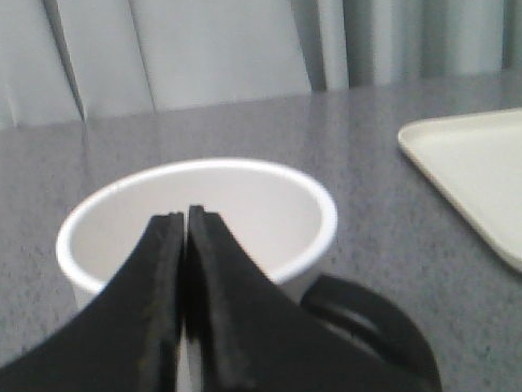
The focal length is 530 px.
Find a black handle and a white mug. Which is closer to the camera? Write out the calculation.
Black handle: pixel (345, 304), depth ≈ 14.7 cm
White mug: pixel (280, 214), depth ≈ 20.6 cm
Depths: 14.7 < 20.6
Closer: black handle
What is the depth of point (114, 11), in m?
0.597
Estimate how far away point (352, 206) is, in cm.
35.2
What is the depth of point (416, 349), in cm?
13.8
